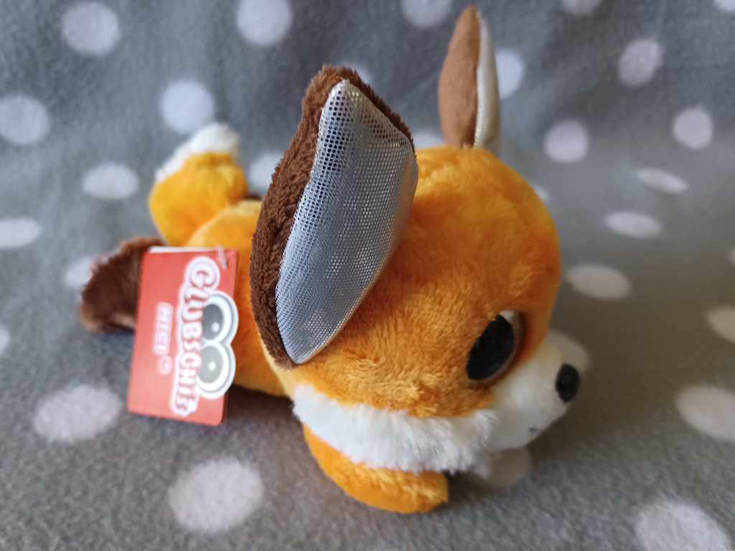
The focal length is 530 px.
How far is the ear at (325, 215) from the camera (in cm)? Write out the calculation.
Edge pixels: (380, 98), (274, 360)
True span ≈ 7.0 cm
Apparent span = √((380 − 274)² + (360 − 98)²) = 283 px
Depth = focal length × true span ÷ apparent span = 530 × 7.0 ÷ 283 = 13.1 cm
